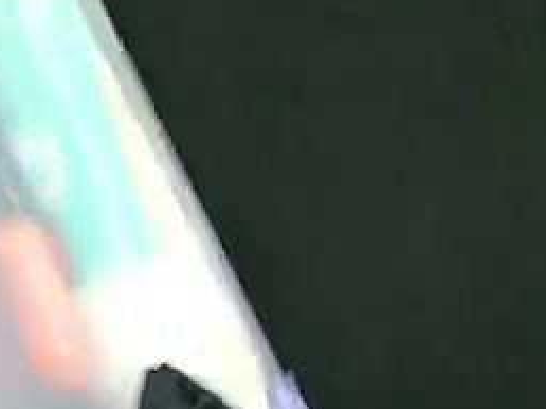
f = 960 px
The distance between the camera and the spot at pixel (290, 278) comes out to 224 millimeters.
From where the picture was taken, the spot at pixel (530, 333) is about 244 millimeters away.
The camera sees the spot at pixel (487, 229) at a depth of 236 millimeters.
